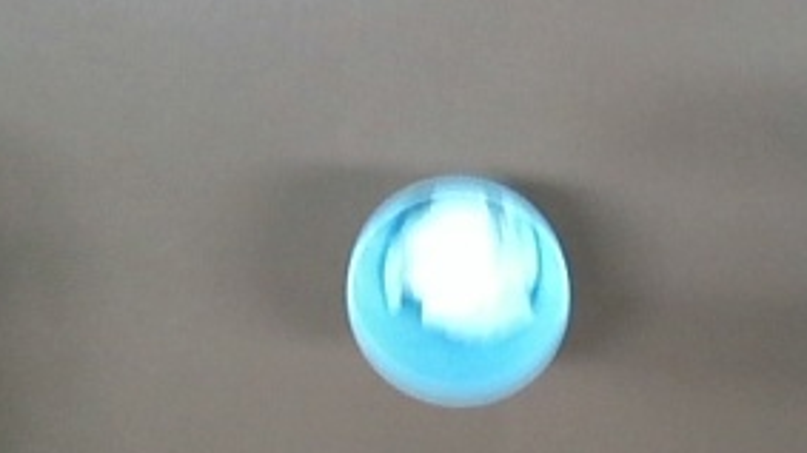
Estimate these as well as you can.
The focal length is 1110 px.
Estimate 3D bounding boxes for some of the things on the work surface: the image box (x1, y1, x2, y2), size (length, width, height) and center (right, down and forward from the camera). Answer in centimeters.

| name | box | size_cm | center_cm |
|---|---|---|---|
| blue cup | [348, 177, 570, 407] | [8.0, 7.3, 7.3] | [2.2, 1.9, 42.6] |

